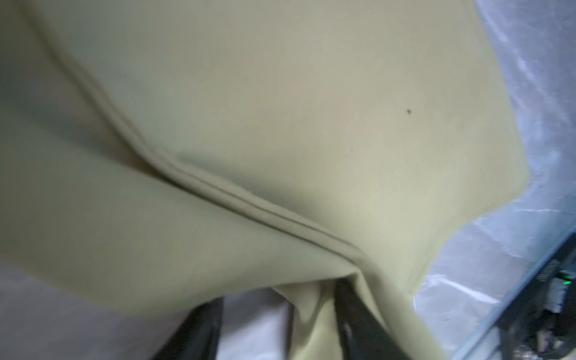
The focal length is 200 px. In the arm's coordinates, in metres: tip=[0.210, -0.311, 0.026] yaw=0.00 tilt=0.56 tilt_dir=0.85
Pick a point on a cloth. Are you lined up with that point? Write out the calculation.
Cloth: at (316, 126)
Spot straight below the gripper: (277, 290)
Gap right in the picture ≈ 0.023 m
Gap up in the picture ≈ 0.074 m
Picture right, in the arm's axes = (cos(yaw), sin(yaw)) = (cos(0.00), sin(0.00)) = (1.000, 0.000)
Picture up, in the arm's axes = (-sin(yaw), cos(yaw)) = (0.000, 1.000)
Move = gap right × picture right + gap up × picture up = 0.023 × (1.000, 0.000) + 0.074 × (0.000, 1.000) = (0.023, 0.074) m
Goal = tip + move = (0.210, -0.311) + (0.023, 0.074) = (0.233, -0.237) m
Distance to move = √(0.023² + 0.074²) = 0.077 m
Lined up (within 0.02 m)? 0.077 ≥ 0.02, so no
